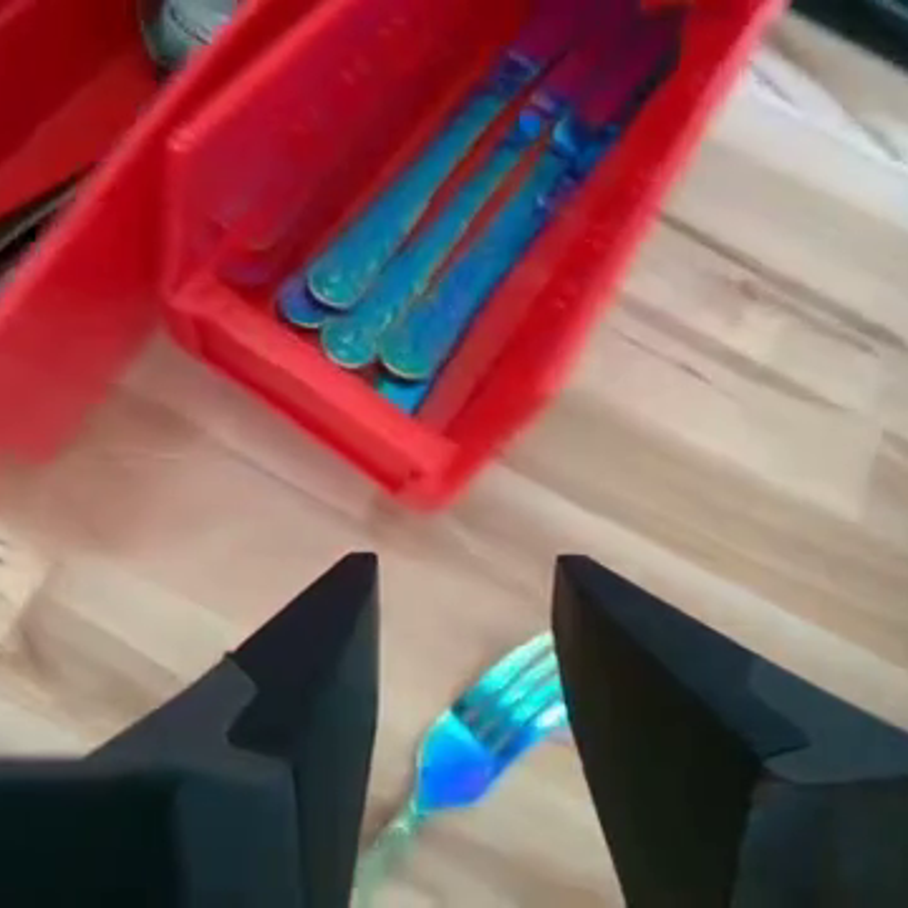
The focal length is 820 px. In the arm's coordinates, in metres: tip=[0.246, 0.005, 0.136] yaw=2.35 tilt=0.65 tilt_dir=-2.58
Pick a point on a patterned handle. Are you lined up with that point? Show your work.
Patterned handle: at (394, 841)
Going straight down, the gripper lands at: (348, 642)
Offset right in the picture ≈ 0.015 m
Offset up in the picture ≈ -0.058 m
Picture right, in the arm's axes = (cos(yaw), sin(yaw)) = (cos(2.35), sin(2.35)) = (-0.703, 0.711)
Picture up, in the arm's axes = (-sin(yaw), cos(yaw)) = (-0.711, -0.703)
Move = offset right · picture right + offset up · picture up = 0.015 · (-0.703, 0.711) + (-0.058) · (-0.711, -0.703) = (0.031, 0.051) m
Goal = tip + move = (0.246, 0.005) + (0.031, 0.051) = (0.277, 0.056) m
Length of the move = √(0.031² + 0.051²) = 0.060 m
Lined up (within 0.02 m)? 0.060 ≥ 0.02, so no
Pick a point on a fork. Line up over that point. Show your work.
Fork: at (508, 710)
Going straight down, the gripper lands at: (348, 642)
Offset right in the picture ≈ 0.050 m
Offset up in the picture ≈ -0.021 m
Picture right, in the arm's axes = (cos(yaw), sin(yaw)) = (cos(2.35), sin(2.35)) = (-0.703, 0.711)
Picture up, in the arm's axes = (-sin(yaw), cos(yaw)) = (-0.711, -0.703)
Move = offset right · picture right + offset up · picture up = 0.050 · (-0.703, 0.711) + (-0.021) · (-0.711, -0.703) = (-0.020, 0.050) m
Goal = tip + move = (0.246, 0.005) + (-0.020, 0.050) = (0.226, 0.055) m
Length of the move = √((-0.020)² + 0.050²) = 0.054 m
Lined up before the move (within 0.02 m)? 0.054 ≥ 0.02, so no
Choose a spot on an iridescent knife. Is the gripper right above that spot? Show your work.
Iridescent knife: at (417, 341)
Going straight down, the gripper lands at: (348, 642)
Offset right in the picture ≈ 0.022 m
Offset up in the picture ≈ 0.102 m
Picture right, in the arm's axes = (cos(yaw), sin(yaw)) = (cos(2.35), sin(2.35)) = (-0.703, 0.711)
Picture up, in the arm's axes = (-sin(yaw), cos(yaw)) = (-0.711, -0.703)
Move = offset right · picture right + offset up · picture up = 0.022 · (-0.703, 0.711) + 0.102 · (-0.711, -0.703) = (-0.088, -0.056) m
Goal = tip + move = (0.246, 0.005) + (-0.088, -0.056) = (0.158, -0.051) m
Length of the move = √((-0.088)² + (-0.056)²) = 0.104 m
Lined up (within 0.02 m)? 0.104 ≥ 0.02, so no
